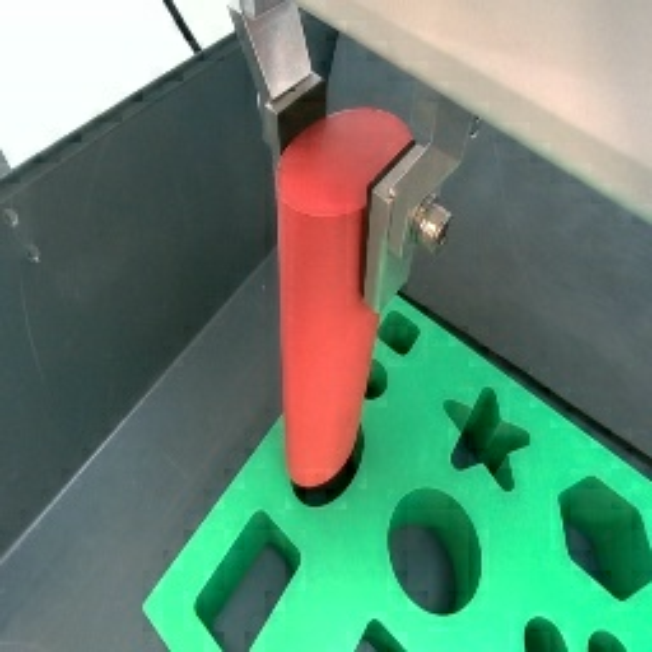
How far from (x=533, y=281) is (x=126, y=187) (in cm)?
32.1

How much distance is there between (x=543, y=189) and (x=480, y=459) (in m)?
0.17

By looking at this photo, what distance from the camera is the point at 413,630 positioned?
0.21 m

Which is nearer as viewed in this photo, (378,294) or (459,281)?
(378,294)

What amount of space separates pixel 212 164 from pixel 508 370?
0.28 meters

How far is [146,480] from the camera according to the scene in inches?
11.52

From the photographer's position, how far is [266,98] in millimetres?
126

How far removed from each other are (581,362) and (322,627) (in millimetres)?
255

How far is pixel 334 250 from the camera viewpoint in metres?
0.12

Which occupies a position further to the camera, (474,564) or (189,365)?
(189,365)

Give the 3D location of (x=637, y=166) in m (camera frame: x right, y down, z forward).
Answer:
(0.049, -0.018, 0.060)

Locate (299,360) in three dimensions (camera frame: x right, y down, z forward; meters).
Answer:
(-0.008, 0.010, 0.158)

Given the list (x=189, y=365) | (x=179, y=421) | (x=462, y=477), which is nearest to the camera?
(x=462, y=477)

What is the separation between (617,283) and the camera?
0.30 meters

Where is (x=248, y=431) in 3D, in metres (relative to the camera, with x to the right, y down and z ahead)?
(-0.055, 0.063, 0.313)

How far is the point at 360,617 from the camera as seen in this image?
0.682ft

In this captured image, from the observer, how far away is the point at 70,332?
0.27 meters

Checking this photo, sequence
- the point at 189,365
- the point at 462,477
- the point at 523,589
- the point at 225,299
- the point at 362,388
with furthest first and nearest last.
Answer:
the point at 225,299 > the point at 189,365 > the point at 462,477 > the point at 523,589 > the point at 362,388

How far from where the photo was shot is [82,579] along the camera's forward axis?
0.26 meters

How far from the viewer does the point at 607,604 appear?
0.698ft

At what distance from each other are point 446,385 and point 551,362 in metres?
0.11

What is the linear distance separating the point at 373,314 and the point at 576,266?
0.25 m

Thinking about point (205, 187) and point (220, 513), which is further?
point (205, 187)
